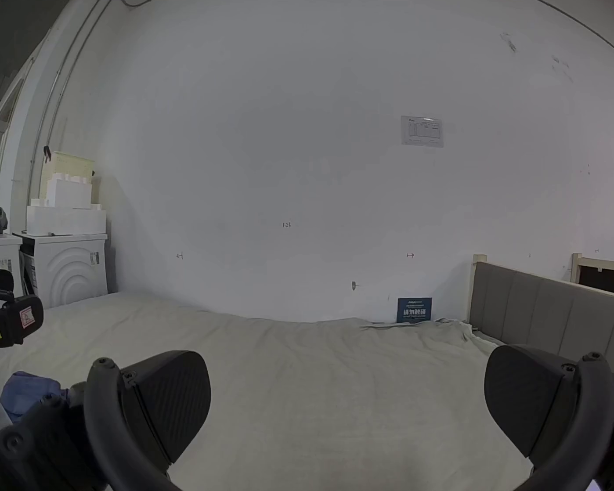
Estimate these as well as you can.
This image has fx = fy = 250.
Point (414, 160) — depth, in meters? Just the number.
1.095

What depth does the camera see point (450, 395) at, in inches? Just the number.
19.9

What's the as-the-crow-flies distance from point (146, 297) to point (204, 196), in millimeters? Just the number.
697

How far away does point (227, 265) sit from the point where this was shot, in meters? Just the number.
1.286

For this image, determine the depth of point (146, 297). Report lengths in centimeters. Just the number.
130.0

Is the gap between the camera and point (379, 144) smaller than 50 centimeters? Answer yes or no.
No.

